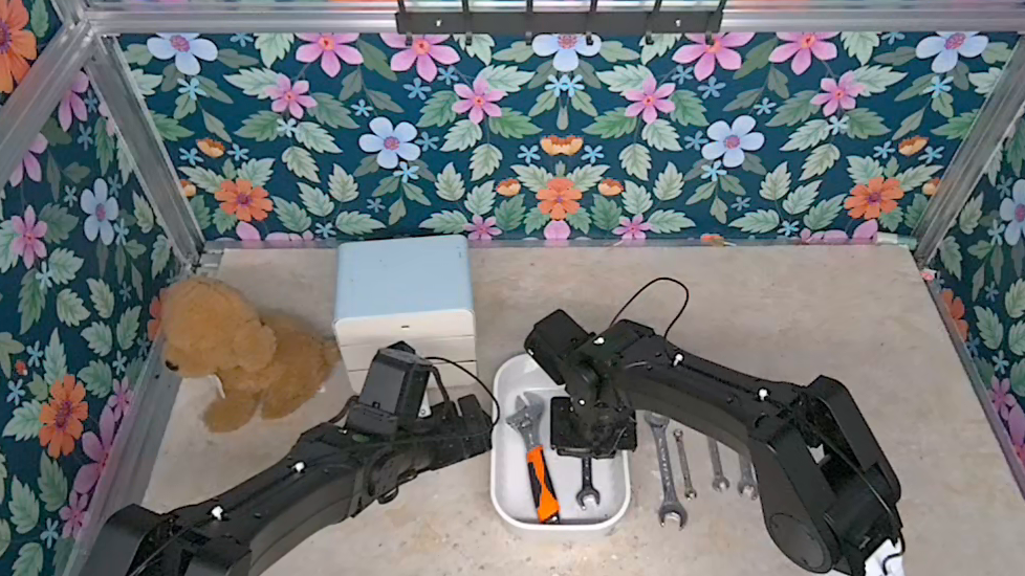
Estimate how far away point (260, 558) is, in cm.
52.2
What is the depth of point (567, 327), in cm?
84.7
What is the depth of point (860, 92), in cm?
106.8
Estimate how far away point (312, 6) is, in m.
0.952
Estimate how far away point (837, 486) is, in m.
0.577
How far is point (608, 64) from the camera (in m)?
1.029
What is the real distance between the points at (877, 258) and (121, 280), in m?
1.143
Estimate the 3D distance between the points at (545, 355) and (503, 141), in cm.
40.5
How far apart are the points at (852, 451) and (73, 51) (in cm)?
96.8
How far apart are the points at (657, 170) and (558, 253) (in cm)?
20.2
